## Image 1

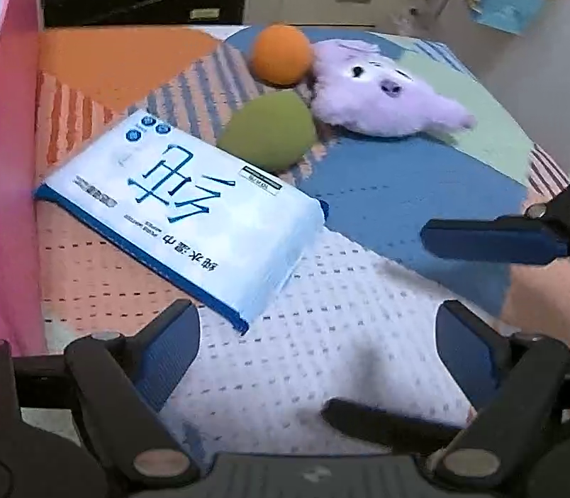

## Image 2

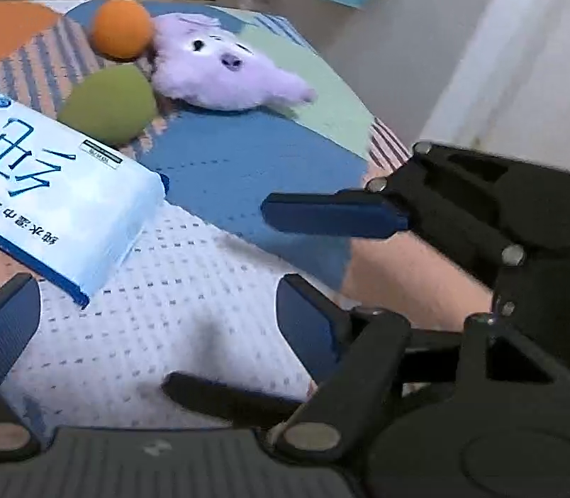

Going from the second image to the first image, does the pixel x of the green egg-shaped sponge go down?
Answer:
no
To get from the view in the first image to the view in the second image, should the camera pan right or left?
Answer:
right
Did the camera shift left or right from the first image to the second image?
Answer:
right
